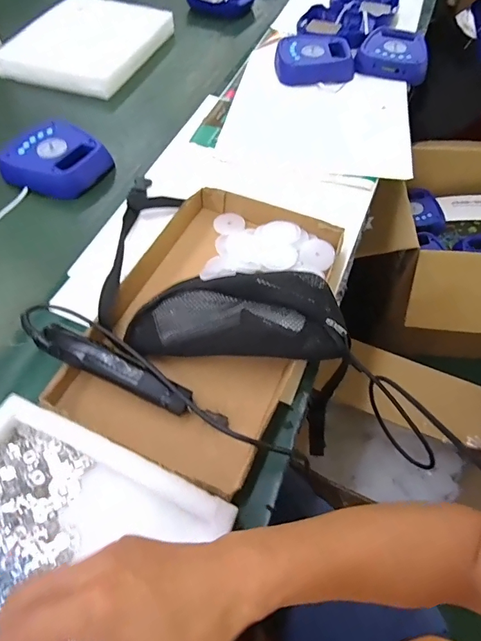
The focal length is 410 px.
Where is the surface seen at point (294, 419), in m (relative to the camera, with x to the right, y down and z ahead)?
(0.065, 0.121, 0.497)

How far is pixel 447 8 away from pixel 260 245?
2114mm

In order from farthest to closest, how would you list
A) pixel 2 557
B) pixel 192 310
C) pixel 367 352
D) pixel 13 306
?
pixel 367 352
pixel 13 306
pixel 192 310
pixel 2 557

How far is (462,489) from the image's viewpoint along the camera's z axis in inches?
37.45

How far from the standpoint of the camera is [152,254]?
598mm

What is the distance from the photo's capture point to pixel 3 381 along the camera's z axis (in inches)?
20.78

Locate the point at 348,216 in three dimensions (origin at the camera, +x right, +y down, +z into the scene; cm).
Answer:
(18.2, -17.5, 69.0)

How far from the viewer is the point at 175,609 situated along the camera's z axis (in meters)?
0.244

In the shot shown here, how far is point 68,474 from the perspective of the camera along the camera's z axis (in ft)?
1.447

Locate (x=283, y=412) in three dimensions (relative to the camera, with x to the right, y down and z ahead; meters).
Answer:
(0.053, 0.114, 0.505)

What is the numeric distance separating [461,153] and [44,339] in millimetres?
1294

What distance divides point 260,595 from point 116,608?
9.4cm

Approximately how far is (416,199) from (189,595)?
1235mm

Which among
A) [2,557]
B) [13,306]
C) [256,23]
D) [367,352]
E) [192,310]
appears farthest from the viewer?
[256,23]

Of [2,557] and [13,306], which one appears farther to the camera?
[13,306]

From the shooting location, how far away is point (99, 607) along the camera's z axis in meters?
0.233

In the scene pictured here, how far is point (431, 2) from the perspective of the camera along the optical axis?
3.605 ft

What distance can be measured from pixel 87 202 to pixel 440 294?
0.833 meters

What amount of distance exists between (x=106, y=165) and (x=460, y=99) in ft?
4.095

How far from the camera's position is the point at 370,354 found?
1019 mm

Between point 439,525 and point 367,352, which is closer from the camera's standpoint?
point 439,525

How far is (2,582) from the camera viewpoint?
0.386 meters
